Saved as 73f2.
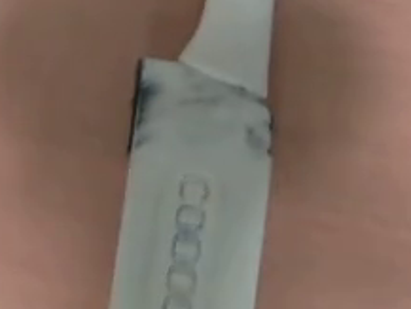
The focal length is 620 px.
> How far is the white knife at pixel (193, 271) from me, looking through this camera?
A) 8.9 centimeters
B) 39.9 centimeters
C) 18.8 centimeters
C) 18.8 centimeters
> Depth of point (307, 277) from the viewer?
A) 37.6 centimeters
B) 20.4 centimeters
B) 20.4 centimeters
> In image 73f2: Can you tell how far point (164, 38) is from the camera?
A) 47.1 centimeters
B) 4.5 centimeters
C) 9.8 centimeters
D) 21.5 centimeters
D) 21.5 centimeters
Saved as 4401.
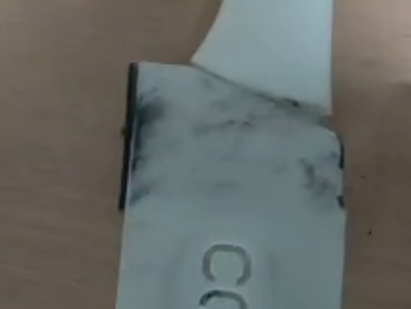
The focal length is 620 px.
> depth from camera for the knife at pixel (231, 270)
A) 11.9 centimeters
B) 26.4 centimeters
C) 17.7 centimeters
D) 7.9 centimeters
A) 11.9 centimeters
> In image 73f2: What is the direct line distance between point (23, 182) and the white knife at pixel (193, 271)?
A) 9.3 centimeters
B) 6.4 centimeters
B) 6.4 centimeters
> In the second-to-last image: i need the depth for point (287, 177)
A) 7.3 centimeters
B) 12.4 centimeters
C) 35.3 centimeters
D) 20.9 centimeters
D) 20.9 centimeters
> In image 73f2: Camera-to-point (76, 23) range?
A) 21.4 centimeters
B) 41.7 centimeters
A) 21.4 centimeters
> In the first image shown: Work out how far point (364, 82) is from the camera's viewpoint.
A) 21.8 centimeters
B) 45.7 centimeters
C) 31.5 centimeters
A) 21.8 centimeters
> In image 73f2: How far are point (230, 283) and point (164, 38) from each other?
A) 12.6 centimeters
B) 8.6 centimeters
B) 8.6 centimeters
